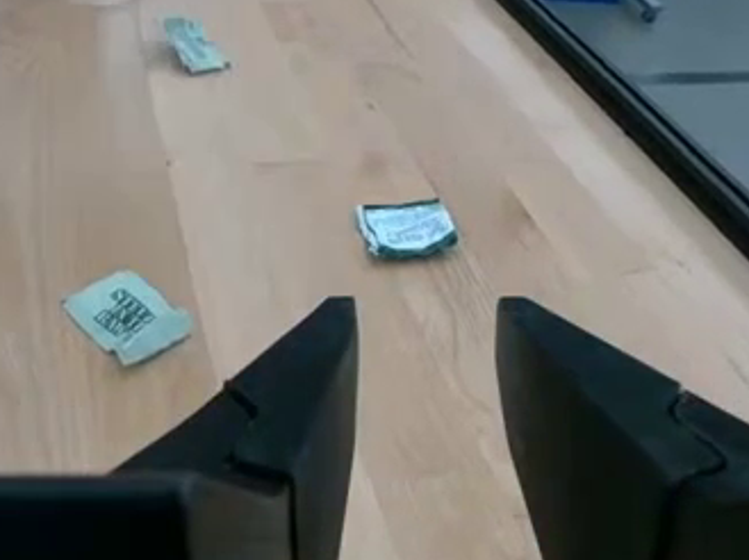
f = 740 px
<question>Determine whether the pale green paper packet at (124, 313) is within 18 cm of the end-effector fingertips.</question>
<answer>No</answer>
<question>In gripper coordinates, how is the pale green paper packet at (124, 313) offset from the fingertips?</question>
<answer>10.6 cm left, then 9.5 cm down, then 17.5 cm forward</answer>
